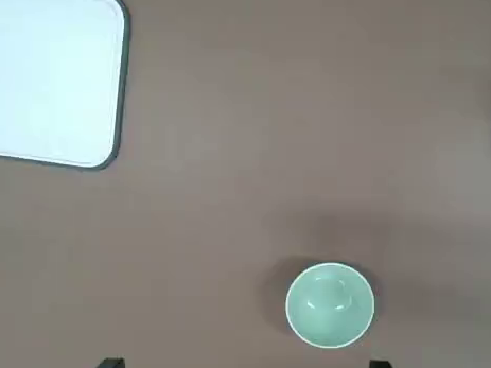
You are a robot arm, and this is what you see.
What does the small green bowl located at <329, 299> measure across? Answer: about 121 millimeters
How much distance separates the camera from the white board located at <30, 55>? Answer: about 570 millimeters
